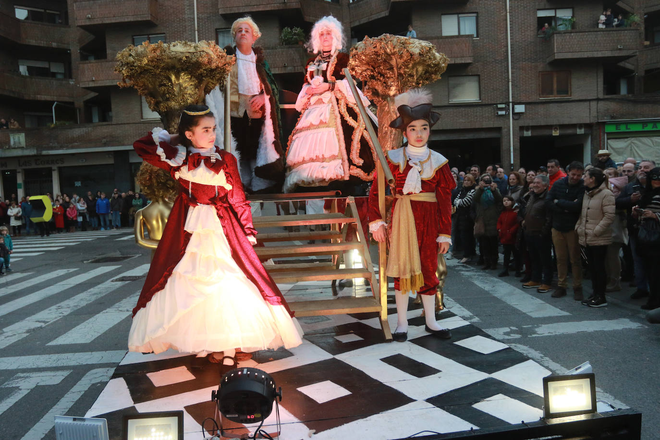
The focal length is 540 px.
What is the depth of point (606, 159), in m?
7.91
